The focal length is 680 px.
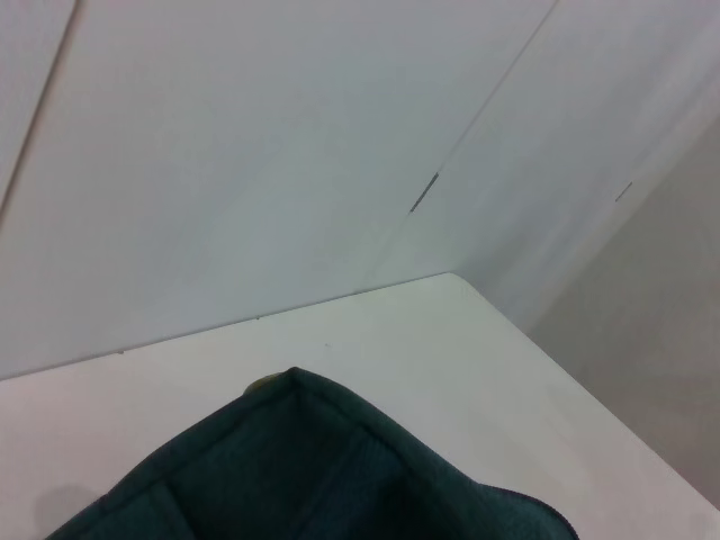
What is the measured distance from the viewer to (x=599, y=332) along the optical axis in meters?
1.695

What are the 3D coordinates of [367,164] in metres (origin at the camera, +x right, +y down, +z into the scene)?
(0.010, -0.080, 0.507)

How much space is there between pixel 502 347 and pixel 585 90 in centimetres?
29.1

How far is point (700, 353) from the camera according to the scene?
1.590 meters

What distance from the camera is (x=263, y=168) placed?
1.368ft

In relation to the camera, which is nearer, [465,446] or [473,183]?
[465,446]

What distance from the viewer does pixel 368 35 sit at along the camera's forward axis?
39.6 centimetres

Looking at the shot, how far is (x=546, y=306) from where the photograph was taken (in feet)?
5.514

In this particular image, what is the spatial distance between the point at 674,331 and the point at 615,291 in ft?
0.508

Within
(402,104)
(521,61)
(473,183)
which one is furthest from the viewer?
(473,183)

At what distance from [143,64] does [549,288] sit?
131.2cm

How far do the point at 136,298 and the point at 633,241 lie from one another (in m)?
1.437

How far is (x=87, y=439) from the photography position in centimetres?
39.0

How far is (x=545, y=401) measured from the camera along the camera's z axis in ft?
2.421

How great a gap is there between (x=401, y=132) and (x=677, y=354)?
135.5 cm

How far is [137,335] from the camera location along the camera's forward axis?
456mm

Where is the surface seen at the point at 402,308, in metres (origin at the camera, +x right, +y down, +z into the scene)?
(0.052, 0.038, 0.725)

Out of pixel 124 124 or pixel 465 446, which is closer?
pixel 124 124

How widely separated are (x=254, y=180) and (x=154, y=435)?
0.546 ft

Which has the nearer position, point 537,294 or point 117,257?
point 117,257

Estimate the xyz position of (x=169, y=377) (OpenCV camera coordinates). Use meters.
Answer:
(-0.123, 0.070, 0.462)

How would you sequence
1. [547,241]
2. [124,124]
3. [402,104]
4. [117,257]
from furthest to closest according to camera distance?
[547,241], [402,104], [117,257], [124,124]

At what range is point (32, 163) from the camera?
298 millimetres
